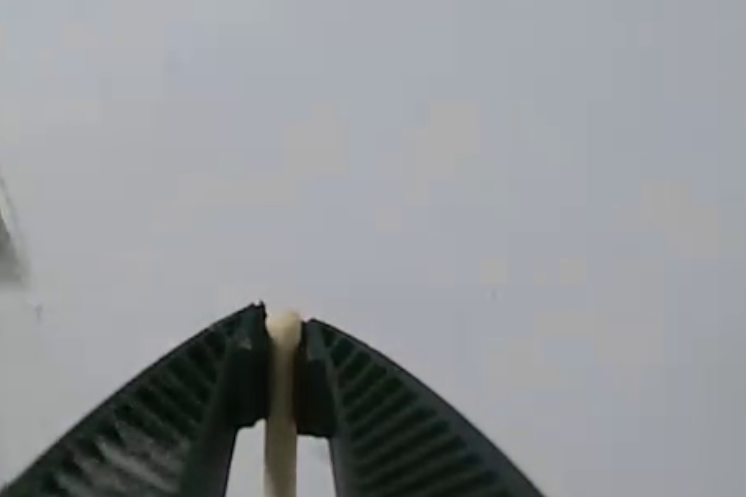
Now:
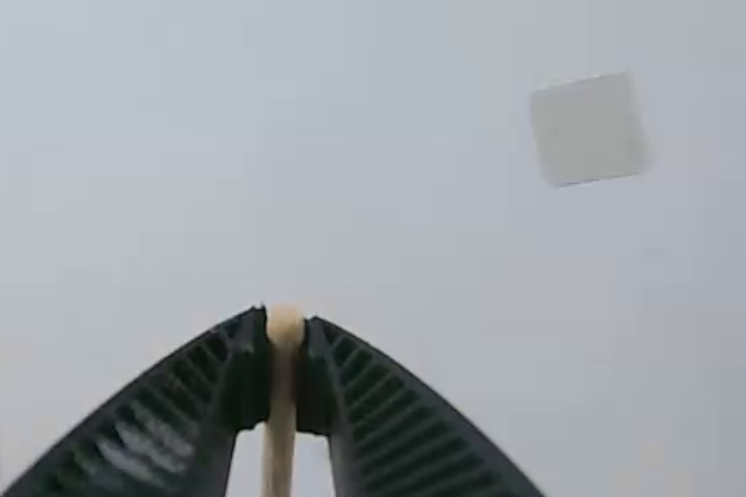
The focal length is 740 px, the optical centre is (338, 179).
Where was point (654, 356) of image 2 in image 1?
out of view
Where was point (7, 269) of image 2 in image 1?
[35, 48]
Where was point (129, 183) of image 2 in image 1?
out of view
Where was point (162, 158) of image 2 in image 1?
out of view
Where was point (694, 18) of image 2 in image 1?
out of view
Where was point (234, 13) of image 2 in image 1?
out of view
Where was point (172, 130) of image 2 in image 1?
out of view
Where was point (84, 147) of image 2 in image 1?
out of view
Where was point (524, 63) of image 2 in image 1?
out of view
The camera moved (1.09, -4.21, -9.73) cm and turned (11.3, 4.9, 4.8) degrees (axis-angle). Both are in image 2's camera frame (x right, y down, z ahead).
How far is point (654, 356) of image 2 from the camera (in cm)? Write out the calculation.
Match in image 1: out of view, so can't triangulate
Depth ≈ 44.7 cm
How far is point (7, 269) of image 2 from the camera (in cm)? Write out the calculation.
Match in image 1: (35, 48)
Lens distortion: small
Corrected for the turn = (35, 48) rotated by (-11.3, -4.9, -4.8) degrees = (-42, 222)
Disparity in x = -42 - 7 = -49 px
Pixels from centre = -42 - 338 = -380 px
Depth = (focal length × move right - pixels from centre × move ahead) / disparity = (740 × 1.09 - (-380) × (-9.73)) / (-49) = (806.6 - 3697.4) / (-49) = -2890.8 / (-49) = 59.0 cm
